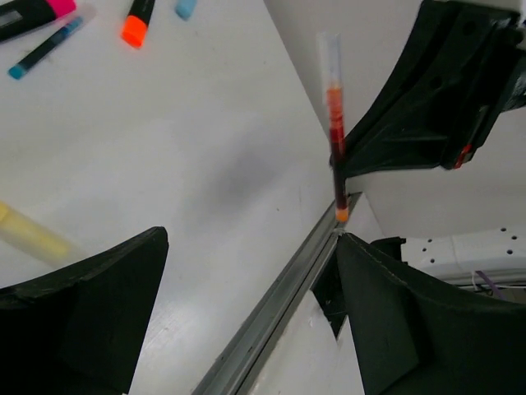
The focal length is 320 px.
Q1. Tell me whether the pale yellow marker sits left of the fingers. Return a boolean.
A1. true

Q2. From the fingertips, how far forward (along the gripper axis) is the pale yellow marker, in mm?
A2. Around 61 mm forward.

